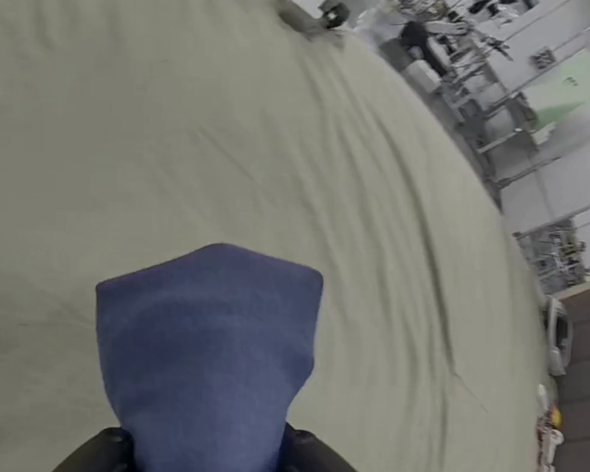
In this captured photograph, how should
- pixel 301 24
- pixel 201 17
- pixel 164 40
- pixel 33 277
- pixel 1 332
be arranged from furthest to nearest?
pixel 301 24 → pixel 201 17 → pixel 164 40 → pixel 33 277 → pixel 1 332

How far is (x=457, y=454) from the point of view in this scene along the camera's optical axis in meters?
0.42

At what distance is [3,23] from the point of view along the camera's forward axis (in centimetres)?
21.7

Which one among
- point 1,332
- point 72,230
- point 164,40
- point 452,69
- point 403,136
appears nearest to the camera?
point 1,332

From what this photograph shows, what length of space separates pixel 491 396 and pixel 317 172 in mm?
556

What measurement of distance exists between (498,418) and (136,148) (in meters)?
0.78

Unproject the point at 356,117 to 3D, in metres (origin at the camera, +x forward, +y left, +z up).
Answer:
(0.566, -0.110, 0.200)

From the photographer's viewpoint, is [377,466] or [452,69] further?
[452,69]

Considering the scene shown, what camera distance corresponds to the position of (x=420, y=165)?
0.69 m

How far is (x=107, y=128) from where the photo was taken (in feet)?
0.82

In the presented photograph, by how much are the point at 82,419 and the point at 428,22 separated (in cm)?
454.5

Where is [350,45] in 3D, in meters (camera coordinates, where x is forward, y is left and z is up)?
(0.762, -0.154, 0.459)

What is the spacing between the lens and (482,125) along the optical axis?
14.403ft

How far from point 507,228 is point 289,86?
3.414 feet

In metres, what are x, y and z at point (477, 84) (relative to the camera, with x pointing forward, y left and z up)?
(3.616, -2.274, 1.819)

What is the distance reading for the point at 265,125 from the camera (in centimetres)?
38.6

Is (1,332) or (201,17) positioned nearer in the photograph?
(1,332)

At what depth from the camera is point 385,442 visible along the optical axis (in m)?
0.32

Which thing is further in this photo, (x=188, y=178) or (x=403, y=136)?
(x=403, y=136)

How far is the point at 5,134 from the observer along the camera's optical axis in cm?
18.9

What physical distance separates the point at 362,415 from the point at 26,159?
378 mm

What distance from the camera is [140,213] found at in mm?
241

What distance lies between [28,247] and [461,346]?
0.60 m
